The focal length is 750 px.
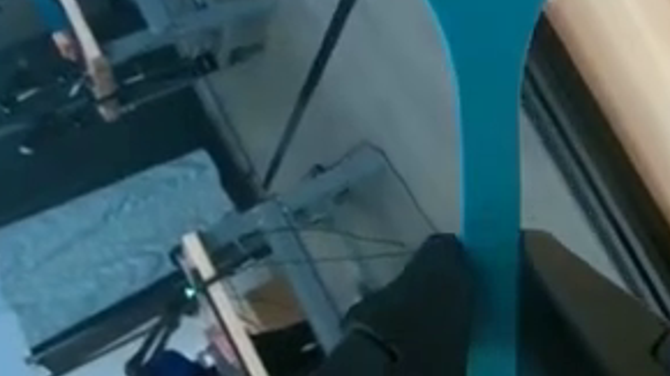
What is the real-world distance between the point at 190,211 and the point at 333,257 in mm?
1501

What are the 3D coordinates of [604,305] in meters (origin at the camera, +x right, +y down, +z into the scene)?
(0.029, 0.013, 0.078)

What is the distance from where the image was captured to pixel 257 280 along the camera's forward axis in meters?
3.032

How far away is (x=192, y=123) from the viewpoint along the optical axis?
438.9 centimetres

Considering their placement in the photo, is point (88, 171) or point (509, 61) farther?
point (88, 171)

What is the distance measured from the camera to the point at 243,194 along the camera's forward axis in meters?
4.575

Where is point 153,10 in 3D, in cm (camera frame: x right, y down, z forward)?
(-78.0, -78.0, 333.5)

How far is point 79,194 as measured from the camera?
4248 mm

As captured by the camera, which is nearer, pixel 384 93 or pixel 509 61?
pixel 509 61

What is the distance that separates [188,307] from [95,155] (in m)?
1.411

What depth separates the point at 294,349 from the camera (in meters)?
2.947

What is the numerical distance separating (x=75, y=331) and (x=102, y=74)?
4.724ft

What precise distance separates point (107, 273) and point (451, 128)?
2.505m

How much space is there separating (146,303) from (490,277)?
4.155 metres

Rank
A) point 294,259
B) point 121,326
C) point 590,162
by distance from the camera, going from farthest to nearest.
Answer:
point 121,326, point 294,259, point 590,162

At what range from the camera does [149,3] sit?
3.340 meters

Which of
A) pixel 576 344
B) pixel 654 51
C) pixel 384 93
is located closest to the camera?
pixel 576 344

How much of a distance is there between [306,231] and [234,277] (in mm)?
335

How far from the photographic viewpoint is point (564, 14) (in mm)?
343

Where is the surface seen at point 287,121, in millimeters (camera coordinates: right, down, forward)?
(-235, -352, 3936)

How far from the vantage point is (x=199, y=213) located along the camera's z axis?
4.373m

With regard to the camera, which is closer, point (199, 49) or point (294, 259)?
point (294, 259)

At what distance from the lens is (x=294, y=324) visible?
2.942 meters
